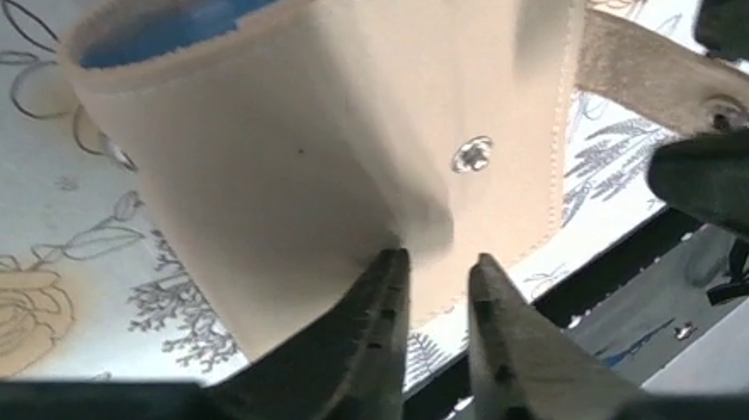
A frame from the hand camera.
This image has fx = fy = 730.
- Seen from the camera, does reaching the silver snap button at 474,157 from its right put the hand between the tan wallet at 337,133 and the silver snap button at 474,157?
- no
- Suppose something hits the tan wallet at 337,133 on the side next to the silver snap button at 474,157. Does the tan wallet at 337,133 move right or left in the image?
- left
